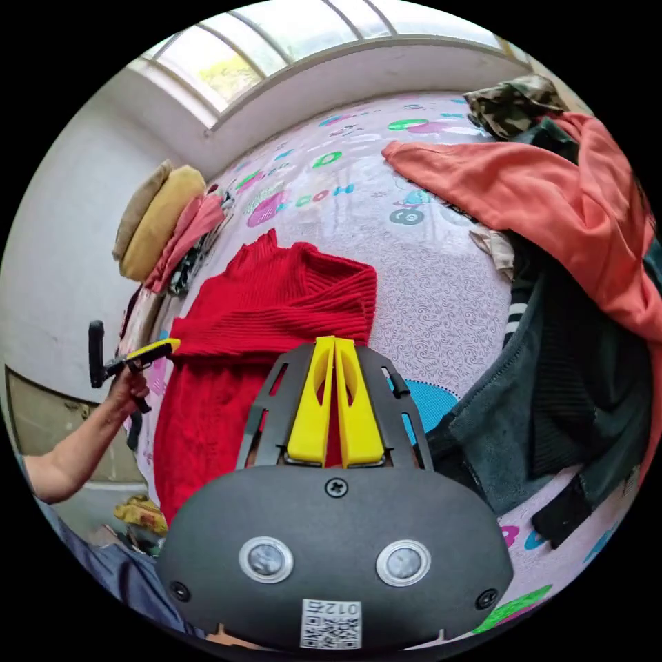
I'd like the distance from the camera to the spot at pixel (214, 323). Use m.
That's 0.313 m.
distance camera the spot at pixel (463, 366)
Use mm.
About 175 mm from the camera.
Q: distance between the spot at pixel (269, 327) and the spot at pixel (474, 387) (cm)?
Somewhere around 25.7 cm.
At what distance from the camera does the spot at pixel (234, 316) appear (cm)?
About 29.4 cm from the camera.
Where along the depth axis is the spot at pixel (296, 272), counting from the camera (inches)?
It's about 11.7 in away.
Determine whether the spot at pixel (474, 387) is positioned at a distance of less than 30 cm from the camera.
yep
